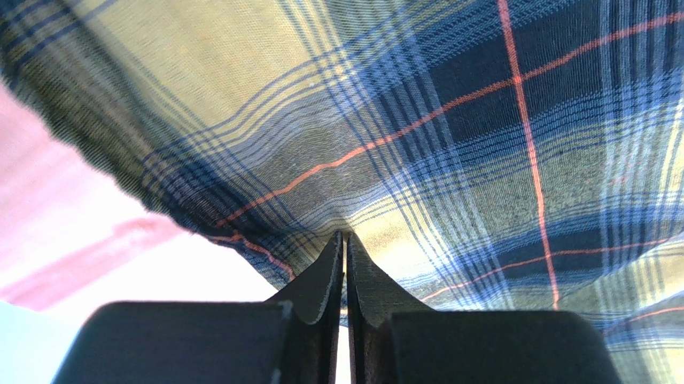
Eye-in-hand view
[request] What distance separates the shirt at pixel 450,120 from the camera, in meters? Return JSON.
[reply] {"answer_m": 0.115}
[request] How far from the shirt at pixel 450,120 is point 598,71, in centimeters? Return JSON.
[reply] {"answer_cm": 4.5}
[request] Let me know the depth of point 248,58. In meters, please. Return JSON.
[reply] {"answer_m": 0.099}
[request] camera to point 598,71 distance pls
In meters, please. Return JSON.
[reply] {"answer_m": 0.103}
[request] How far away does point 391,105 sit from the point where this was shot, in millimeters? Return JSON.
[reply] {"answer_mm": 111}
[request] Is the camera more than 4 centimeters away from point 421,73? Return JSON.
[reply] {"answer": true}
